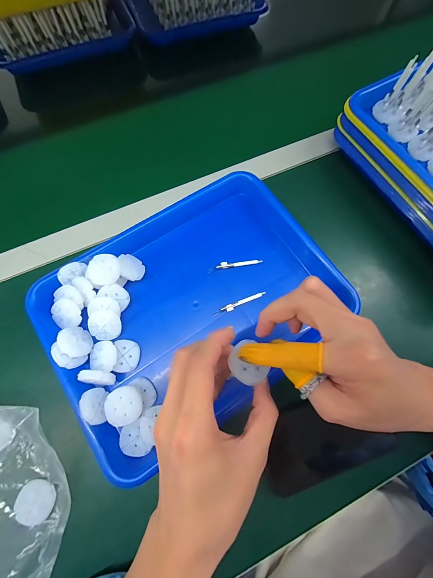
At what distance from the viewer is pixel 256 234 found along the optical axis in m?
0.333

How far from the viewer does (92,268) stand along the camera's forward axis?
0.285m

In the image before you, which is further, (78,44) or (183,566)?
(78,44)

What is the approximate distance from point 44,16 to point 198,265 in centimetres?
47.6

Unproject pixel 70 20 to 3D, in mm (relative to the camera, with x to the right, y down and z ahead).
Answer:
(-239, -438, 408)

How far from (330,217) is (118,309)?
1.377ft

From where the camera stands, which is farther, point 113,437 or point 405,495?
point 405,495

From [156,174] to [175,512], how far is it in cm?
87.1

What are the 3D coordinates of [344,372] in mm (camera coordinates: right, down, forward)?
(83, 55, 161)

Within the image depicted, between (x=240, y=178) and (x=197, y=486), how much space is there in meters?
0.334

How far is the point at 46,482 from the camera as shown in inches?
9.99

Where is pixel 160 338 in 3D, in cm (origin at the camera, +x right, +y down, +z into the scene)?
(-6.7, 5.9, 29.7)

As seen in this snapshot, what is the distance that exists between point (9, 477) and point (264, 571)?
0.321 metres

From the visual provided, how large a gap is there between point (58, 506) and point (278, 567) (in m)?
0.278

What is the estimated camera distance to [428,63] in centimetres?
30.2

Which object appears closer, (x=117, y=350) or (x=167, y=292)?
(x=117, y=350)

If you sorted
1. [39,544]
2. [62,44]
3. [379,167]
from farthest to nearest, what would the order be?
1. [62,44]
2. [379,167]
3. [39,544]

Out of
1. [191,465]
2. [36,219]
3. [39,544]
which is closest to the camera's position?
[191,465]

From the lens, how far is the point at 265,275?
321 mm

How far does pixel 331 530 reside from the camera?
315mm

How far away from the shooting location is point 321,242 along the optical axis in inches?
20.78

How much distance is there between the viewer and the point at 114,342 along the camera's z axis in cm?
28.2

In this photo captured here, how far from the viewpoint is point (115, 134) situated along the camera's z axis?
2.419 ft
